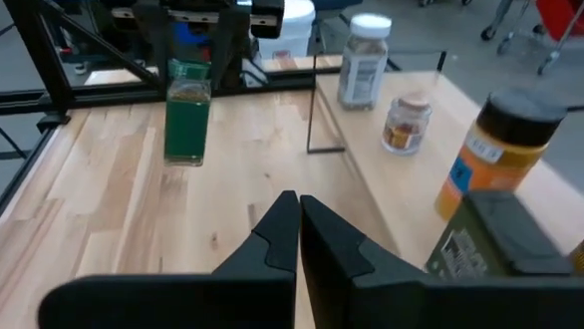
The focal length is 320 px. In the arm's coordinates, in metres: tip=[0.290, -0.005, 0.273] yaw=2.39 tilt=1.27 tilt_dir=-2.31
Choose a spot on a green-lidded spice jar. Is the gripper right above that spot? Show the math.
Green-lidded spice jar: pixel (187, 120)
Where the gripper would land: below the image
Error right in the image ≈ -0.096 m
Error up in the image ≈ 0.201 m
Image right, in the arm's axes = (cos(yaw), sin(yaw)) = (cos(2.39), sin(2.39)) = (-0.731, 0.683)
Image up, in the arm's axes = (-sin(yaw), cos(yaw)) = (-0.683, -0.731)
Move = error right × image right + error up × image up = -0.096 × (-0.731, 0.683) + 0.201 × (-0.683, -0.731) = (-0.067, -0.212) m
Target = tip + move = (0.290, -0.005) + (-0.067, -0.212) = (0.223, -0.217) m
Length of the move = √((-0.067)² + (-0.212)²) = 0.222 m
Lined up (within 0.02 m)? 0.222 ≥ 0.02, so no
